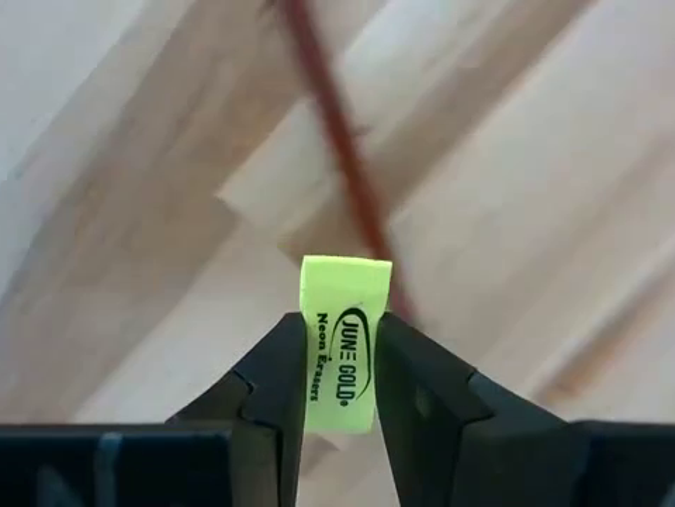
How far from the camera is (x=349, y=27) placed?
0.123 meters

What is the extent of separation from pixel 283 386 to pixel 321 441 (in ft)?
0.324

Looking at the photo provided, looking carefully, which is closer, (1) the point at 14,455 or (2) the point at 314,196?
(1) the point at 14,455

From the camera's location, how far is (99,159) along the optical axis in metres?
0.116

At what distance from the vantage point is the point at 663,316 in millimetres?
175

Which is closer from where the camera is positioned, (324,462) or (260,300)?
(260,300)

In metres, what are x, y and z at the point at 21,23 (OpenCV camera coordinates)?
(-0.077, -0.056, 0.104)

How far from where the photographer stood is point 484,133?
0.458ft

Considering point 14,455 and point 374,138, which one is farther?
point 374,138

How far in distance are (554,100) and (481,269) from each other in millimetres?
55

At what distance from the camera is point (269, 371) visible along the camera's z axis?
73mm

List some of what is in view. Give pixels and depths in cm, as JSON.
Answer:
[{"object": "yellow-green eraser", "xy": [342, 342], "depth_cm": 10.2}]

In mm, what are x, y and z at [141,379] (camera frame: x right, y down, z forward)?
(-61, 39, 135)

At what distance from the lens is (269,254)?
134mm

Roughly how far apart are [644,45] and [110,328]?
0.181 m

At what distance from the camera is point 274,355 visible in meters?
0.080

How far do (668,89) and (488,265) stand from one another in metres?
0.077

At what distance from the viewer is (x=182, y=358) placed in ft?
0.448
